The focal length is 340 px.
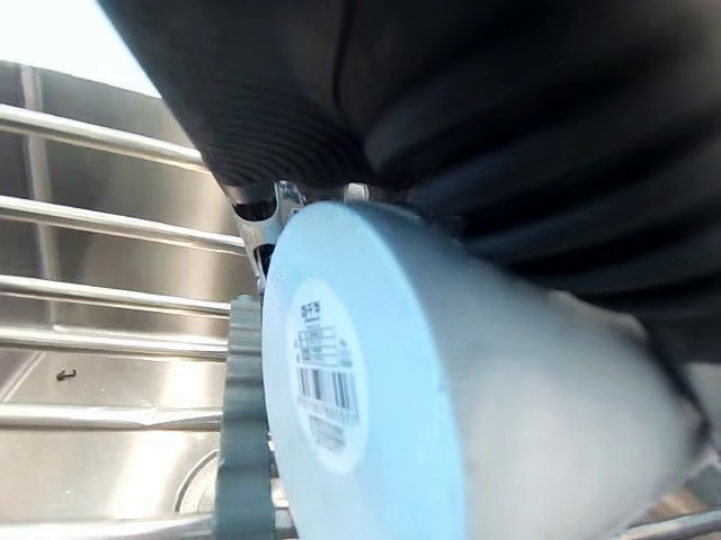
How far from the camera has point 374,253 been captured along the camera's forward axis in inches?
2.07

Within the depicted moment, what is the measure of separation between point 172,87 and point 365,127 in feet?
0.12

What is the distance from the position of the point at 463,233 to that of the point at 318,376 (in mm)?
39

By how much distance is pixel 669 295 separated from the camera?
54 millimetres

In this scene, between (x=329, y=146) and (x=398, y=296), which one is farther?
(x=329, y=146)

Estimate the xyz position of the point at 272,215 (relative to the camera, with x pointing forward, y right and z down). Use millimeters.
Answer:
(112, -31, -21)

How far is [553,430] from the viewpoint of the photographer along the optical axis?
50 millimetres

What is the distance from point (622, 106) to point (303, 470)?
87 millimetres

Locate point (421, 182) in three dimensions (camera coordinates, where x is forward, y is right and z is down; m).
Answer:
(0.060, 0.010, -0.017)

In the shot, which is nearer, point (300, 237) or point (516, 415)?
point (516, 415)

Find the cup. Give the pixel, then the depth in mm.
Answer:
(451,428), 43 mm

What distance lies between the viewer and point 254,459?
8.6 centimetres

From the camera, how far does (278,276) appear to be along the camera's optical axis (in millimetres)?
80

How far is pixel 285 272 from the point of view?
77 millimetres

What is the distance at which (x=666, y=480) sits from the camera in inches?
2.44

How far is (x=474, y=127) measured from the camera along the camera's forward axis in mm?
50
